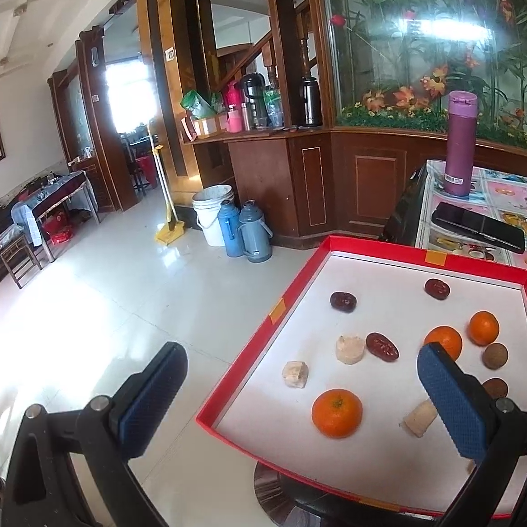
If a scanner moves across this frame left to right, which of the pale chunk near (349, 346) or the purple bottle near (462, 101) gets scanned earlier?
Answer:
the pale chunk
If this photo were rotated 180 degrees, which side of the pale chunk would the purple bottle near (462, 101) be on: right or left?
Answer:
left
Left or right: which direction should I push the black phone to widen its gap from the photo's centre line?
Answer:
right
Which half, bottom or top, does the red-rimmed white tray near (384, 467) occupy after the frame is given a three-quarter turn anticlockwise?
Answer:
bottom
